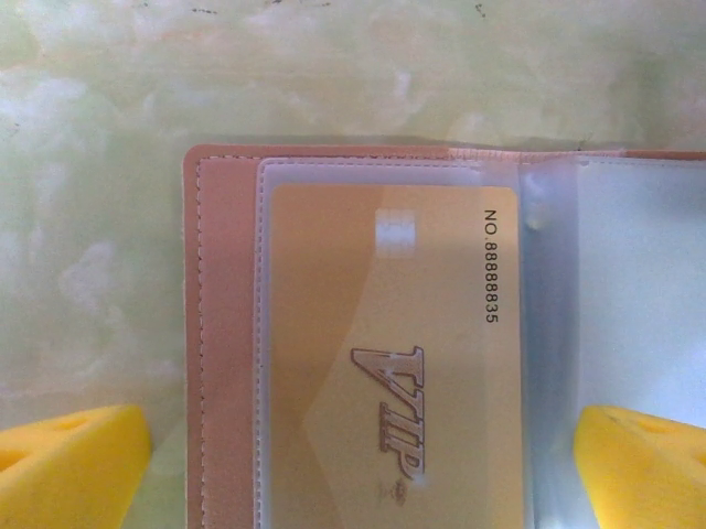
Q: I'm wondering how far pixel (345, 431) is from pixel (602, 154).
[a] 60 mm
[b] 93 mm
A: [b]
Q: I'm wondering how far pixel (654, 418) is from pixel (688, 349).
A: 30 mm
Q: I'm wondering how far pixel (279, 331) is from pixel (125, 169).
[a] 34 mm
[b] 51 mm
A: [b]
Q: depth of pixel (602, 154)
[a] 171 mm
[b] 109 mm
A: [b]
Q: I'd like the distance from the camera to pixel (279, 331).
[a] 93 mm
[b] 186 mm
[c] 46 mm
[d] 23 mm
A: [a]
